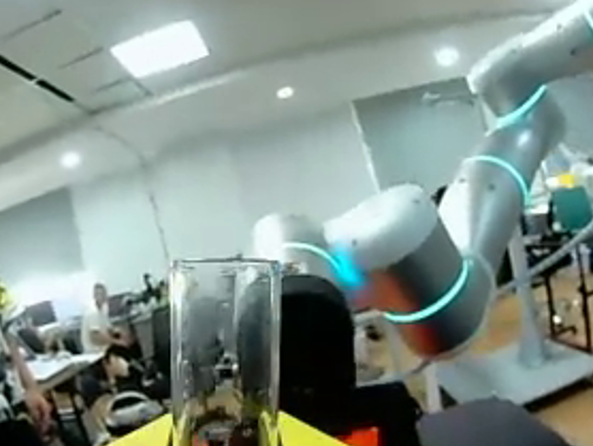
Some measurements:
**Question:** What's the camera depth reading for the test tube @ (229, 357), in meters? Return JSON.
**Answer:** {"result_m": 0.10}

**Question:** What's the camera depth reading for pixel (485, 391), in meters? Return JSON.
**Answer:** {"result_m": 2.07}

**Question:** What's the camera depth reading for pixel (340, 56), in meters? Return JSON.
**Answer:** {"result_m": 3.90}

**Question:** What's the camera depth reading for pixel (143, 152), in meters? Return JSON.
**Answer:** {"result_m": 5.07}

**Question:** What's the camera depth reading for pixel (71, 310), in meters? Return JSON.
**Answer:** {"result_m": 5.25}

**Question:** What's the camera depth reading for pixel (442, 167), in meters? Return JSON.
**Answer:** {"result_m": 5.45}

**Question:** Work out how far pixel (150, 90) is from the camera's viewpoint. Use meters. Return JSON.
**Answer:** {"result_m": 3.68}

